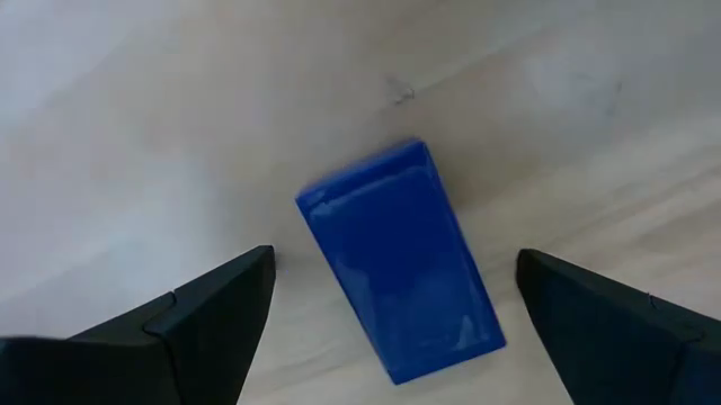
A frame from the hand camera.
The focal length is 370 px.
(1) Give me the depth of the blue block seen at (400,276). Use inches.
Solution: Roughly 3.6 in from the viewpoint.
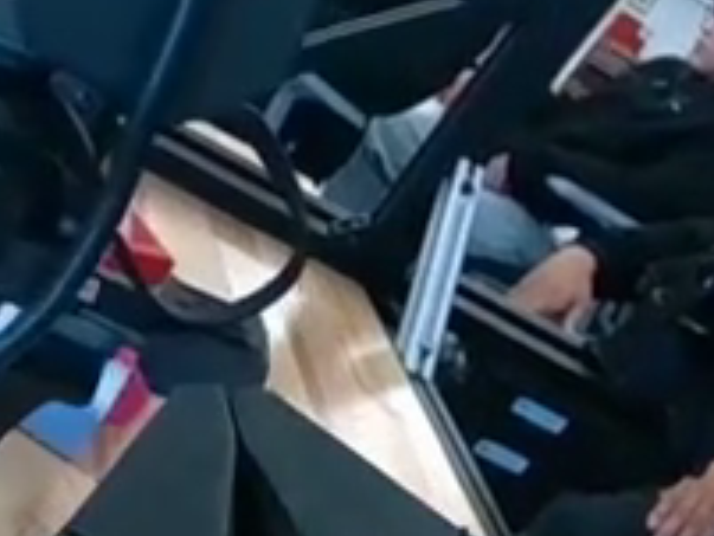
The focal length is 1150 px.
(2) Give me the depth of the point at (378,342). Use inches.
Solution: Roughly 30.0 in from the viewpoint.
